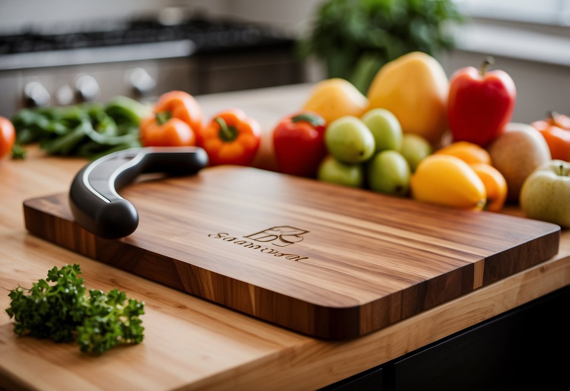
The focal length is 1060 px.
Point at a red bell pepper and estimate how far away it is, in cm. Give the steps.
Position in the image: (479, 104)
Endpoints: (469, 141), (492, 59)
Apparent size = √((492 - 469)² + (141 - 59)²) = 85 px
True size ≈ 9.8 cm
Distance from the camera = focal length · true size / apparent size = 1060 · 9.8 / 85 = 122.2 cm
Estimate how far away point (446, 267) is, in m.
0.962
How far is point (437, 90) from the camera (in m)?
1.271
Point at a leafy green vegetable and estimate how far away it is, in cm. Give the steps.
Position in the image: (76, 313)
Endpoints: (10, 298), (144, 327)
Apparent size = √((144 - 10)² + (327 - 298)²) = 137 px
True size ≈ 11.5 cm
Distance from the camera = focal length · true size / apparent size = 1060 · 11.5 / 137 = 89.0 cm
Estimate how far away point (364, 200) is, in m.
1.150
